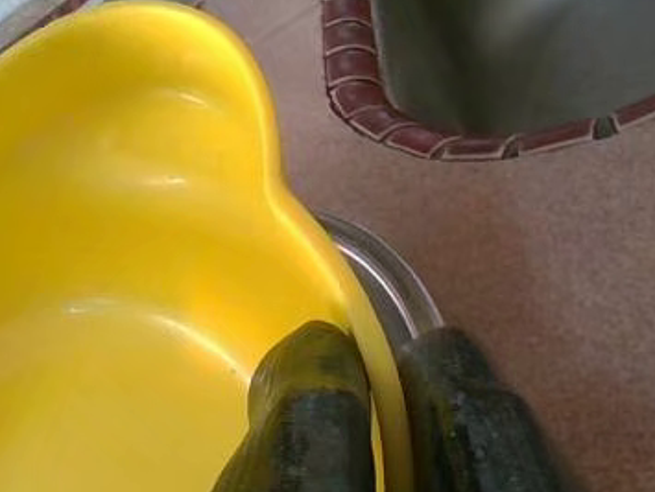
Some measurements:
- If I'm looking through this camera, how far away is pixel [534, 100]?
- Roughly 0.439 metres.
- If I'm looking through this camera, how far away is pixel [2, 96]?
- Roughly 0.122 metres.
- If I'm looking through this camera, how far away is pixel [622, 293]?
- Roughly 0.142 metres.
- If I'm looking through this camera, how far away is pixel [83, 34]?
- Roughly 0.115 metres.
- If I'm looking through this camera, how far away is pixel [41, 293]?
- Roughly 0.146 metres.
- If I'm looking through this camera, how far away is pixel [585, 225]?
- Roughly 0.156 metres.
